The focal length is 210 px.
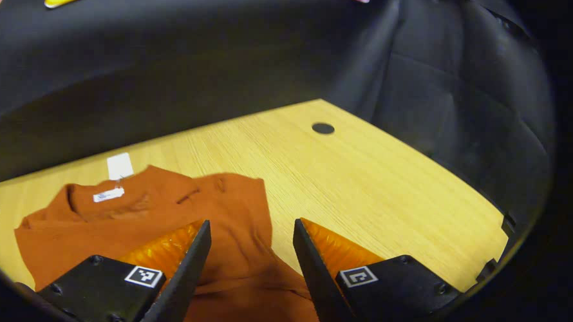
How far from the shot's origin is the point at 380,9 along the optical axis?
0.451 m

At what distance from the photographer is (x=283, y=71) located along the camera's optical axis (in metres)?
0.419

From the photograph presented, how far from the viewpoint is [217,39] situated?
272mm

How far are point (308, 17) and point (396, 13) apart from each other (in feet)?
1.711

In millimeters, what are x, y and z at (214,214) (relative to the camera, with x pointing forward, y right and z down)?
(241, -89, 79)

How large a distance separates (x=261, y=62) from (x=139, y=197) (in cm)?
35.6

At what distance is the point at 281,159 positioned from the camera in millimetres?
353

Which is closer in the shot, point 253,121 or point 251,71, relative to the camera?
point 251,71

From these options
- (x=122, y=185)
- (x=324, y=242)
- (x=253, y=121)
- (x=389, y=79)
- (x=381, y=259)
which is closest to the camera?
(x=381, y=259)

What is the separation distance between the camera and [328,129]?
0.452 meters

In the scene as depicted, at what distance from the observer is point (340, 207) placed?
0.278 metres

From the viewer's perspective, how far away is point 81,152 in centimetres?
25.5

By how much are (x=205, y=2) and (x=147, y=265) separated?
14.50 inches

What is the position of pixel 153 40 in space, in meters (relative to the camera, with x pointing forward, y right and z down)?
(0.214, -0.198, -0.207)

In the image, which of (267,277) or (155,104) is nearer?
(267,277)

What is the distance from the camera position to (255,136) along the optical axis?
0.400 metres

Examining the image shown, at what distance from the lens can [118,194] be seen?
22.5 cm

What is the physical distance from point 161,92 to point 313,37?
13.90 inches

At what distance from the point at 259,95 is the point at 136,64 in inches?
10.64

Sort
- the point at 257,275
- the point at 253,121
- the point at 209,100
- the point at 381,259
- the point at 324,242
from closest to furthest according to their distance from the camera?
the point at 381,259
the point at 324,242
the point at 257,275
the point at 209,100
the point at 253,121

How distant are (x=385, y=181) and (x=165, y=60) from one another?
17.12 inches

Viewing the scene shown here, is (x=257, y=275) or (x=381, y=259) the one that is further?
(x=257, y=275)

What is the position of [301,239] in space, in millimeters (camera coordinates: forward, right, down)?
(126, 11, 59)
